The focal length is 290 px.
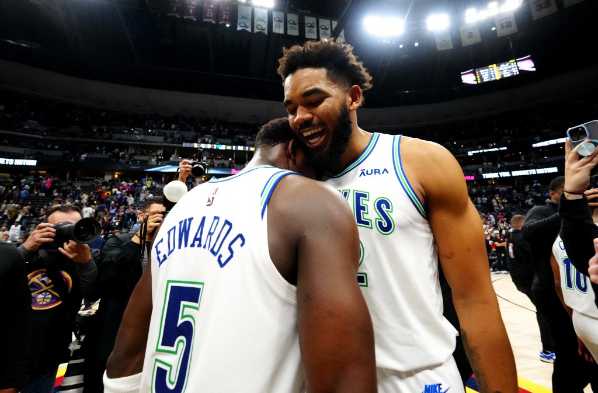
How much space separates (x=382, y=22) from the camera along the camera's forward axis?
17.4 metres

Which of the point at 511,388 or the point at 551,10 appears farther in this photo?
the point at 551,10

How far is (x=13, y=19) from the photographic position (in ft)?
62.9

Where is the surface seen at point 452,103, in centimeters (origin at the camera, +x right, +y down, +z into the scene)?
(1364, -826, 2616)

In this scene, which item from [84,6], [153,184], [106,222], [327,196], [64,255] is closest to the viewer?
[327,196]

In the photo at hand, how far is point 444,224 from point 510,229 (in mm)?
18205

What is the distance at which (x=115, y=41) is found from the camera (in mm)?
21219

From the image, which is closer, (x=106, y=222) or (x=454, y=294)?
(x=454, y=294)

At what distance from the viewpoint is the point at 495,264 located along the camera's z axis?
502 inches

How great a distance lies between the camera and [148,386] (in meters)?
0.94

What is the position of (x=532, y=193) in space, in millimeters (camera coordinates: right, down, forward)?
(18149, -227, 22875)

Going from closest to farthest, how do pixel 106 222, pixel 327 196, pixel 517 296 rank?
pixel 327 196, pixel 517 296, pixel 106 222

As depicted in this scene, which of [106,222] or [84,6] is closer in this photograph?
[106,222]

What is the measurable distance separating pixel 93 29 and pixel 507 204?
3274 cm

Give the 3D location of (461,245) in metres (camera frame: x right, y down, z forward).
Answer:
(0.67, 0.20, 1.22)

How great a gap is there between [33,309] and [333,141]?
101 inches

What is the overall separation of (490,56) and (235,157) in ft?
78.9

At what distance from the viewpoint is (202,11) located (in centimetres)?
1675

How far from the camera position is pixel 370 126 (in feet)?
94.1

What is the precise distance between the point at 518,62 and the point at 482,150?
7673mm

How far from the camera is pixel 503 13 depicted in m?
15.4

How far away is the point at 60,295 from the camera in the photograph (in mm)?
2383

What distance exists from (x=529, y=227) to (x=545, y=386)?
1.73 meters
